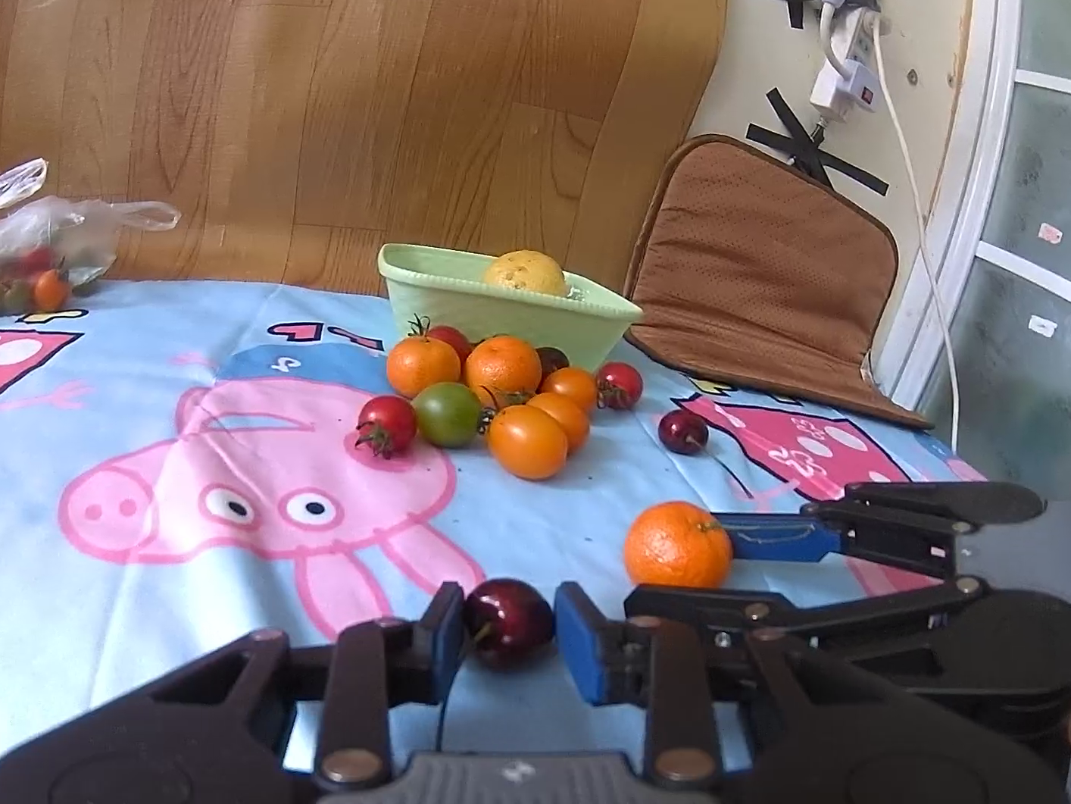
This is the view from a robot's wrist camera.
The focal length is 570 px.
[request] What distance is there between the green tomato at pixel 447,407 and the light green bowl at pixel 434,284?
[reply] 9.8 centimetres
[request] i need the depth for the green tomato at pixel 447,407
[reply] 24.2 centimetres
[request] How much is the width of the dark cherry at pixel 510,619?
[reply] 2.3 centimetres
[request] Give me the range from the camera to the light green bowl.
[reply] 30.2 centimetres
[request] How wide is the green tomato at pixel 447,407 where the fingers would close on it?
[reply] 2.9 centimetres
